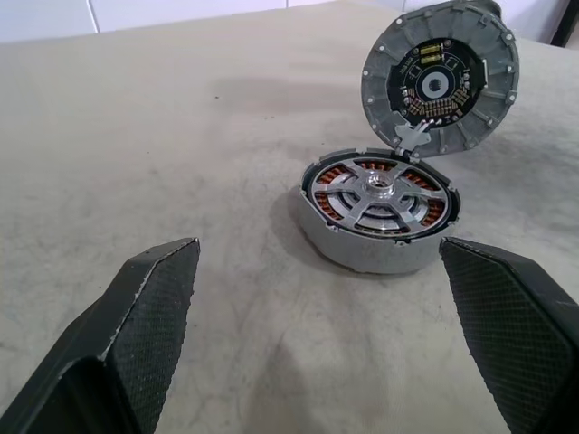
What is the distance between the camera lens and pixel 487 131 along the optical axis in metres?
0.212

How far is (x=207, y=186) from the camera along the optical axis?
24.3 cm

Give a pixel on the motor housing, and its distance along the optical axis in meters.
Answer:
(381,218), 0.186 meters

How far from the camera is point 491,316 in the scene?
0.255 ft

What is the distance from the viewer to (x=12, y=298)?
17.2cm

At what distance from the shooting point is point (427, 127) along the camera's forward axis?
222 mm

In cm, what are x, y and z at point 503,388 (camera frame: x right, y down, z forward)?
(4.5, 3.5, 7.3)

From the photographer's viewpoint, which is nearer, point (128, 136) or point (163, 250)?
point (163, 250)

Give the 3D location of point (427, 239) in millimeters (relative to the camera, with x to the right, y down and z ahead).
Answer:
(68, 9, 172)

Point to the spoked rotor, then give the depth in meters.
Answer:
(379,192), 0.200 meters

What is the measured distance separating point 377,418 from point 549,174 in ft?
0.787

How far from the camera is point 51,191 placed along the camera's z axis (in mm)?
238

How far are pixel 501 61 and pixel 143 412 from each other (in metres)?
0.233

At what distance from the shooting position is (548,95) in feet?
1.246

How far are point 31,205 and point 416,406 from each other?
24.8 centimetres

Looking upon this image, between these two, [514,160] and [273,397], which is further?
[514,160]

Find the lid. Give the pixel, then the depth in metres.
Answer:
(441, 79), 0.213 metres

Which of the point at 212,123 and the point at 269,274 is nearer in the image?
the point at 269,274

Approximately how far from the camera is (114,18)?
57.1 centimetres

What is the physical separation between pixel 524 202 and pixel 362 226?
0.453 ft
